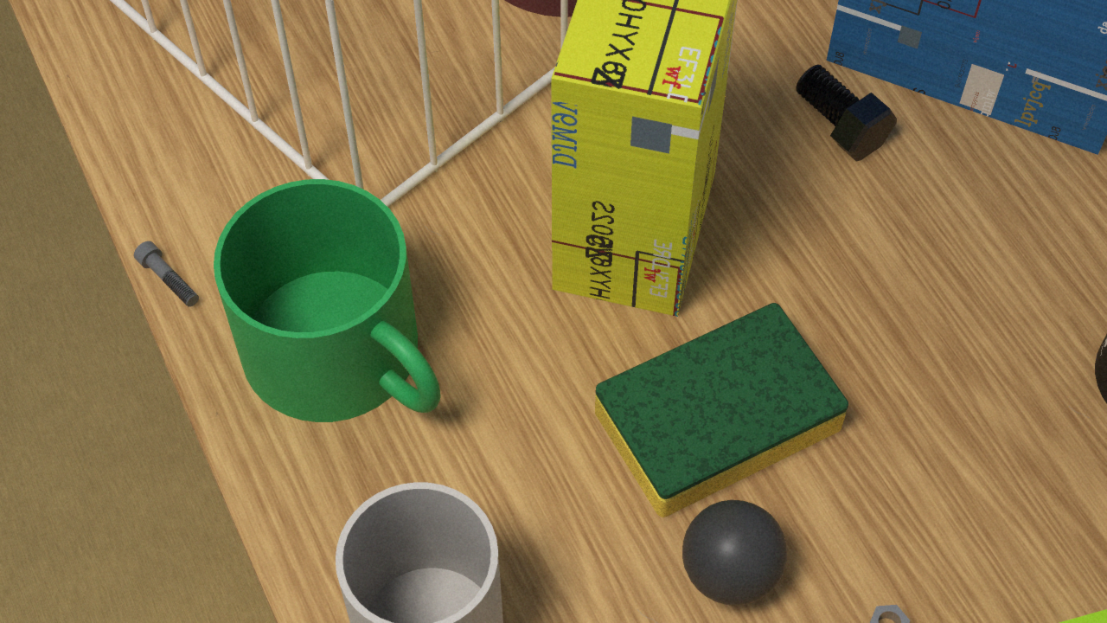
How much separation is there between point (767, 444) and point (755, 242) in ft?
0.442

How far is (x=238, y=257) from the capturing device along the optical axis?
31.82 inches

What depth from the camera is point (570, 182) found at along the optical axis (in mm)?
782

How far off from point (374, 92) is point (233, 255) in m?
0.172

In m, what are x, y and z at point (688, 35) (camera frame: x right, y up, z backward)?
(0.059, 0.120, -0.735)

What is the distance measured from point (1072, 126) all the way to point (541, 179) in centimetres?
28.5

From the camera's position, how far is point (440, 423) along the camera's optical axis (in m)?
0.823

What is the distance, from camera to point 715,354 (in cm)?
81.3

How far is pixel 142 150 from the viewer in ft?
2.994

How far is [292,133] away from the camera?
0.919 m

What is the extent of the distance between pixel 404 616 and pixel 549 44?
350 mm

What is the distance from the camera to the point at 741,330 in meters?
0.820

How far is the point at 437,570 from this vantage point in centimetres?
77.7

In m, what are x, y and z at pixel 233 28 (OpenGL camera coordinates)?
(-0.162, 0.143, -0.852)

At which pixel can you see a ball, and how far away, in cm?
(734,552), 73.7 cm

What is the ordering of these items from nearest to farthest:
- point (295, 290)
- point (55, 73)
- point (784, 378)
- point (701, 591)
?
point (701, 591), point (784, 378), point (295, 290), point (55, 73)

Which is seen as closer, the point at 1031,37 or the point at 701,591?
the point at 701,591

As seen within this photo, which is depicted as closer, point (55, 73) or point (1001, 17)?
point (1001, 17)
